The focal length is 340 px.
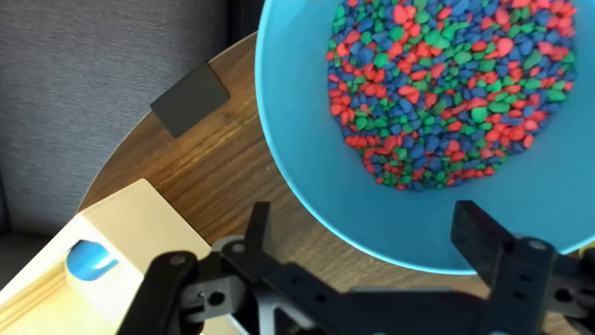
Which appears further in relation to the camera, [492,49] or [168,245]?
[168,245]

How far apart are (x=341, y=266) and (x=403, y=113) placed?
0.12 metres

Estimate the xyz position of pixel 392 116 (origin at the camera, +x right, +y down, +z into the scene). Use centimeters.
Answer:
(5.2, -3.0, 19.2)

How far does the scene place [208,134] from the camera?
233 mm

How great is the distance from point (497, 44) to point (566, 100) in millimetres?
47

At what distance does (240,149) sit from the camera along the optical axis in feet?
0.77

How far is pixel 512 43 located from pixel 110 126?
99.7 cm

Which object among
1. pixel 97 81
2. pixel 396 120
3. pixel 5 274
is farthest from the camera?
pixel 5 274

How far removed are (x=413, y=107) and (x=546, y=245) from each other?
9.8 cm

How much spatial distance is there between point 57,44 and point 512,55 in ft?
3.48

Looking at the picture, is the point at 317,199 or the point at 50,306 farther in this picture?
the point at 50,306

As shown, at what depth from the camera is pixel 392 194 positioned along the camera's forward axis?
0.658 feet

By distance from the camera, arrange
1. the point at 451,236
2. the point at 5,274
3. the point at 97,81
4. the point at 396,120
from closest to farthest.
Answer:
the point at 451,236
the point at 396,120
the point at 97,81
the point at 5,274

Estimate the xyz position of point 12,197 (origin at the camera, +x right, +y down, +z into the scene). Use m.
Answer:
(-0.909, 0.087, 1.078)

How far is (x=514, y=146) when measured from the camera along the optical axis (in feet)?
0.62

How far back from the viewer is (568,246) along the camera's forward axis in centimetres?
15.0

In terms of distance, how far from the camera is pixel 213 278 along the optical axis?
0.364 ft

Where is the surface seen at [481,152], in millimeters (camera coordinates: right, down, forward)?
(102, -10, 193)

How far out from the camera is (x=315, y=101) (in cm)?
18.9

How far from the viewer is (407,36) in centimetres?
17.7

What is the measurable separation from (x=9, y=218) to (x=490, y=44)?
142.2 cm

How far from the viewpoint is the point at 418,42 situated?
0.18 m
